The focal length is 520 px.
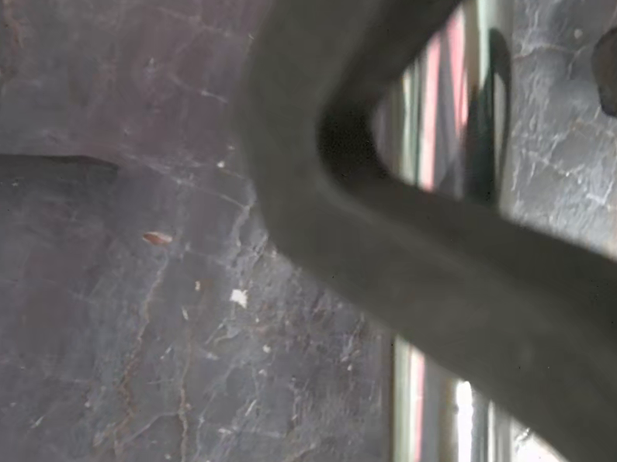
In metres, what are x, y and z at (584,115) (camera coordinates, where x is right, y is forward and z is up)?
(0.070, 0.122, 0.028)

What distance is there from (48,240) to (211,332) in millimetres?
47

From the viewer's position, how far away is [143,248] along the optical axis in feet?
0.494

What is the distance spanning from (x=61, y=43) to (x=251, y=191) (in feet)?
0.187

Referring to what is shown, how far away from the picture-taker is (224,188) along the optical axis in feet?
0.477

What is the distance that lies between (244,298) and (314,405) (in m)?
0.032

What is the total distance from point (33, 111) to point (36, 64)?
1.1cm

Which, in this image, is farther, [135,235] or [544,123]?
[135,235]

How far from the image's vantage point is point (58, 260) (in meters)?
0.156

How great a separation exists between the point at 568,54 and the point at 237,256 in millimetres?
98

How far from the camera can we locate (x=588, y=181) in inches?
4.81

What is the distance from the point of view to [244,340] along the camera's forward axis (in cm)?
14.5

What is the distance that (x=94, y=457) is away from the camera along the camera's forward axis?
0.155 meters

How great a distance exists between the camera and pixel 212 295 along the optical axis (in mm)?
147

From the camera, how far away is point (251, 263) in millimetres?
144

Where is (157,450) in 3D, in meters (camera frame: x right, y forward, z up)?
(-0.038, 0.151, -0.056)

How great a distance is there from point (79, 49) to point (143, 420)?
0.296 feet

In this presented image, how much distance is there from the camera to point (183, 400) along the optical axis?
14.9cm

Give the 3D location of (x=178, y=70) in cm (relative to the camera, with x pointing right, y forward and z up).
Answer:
(-3.0, 14.8, 3.7)
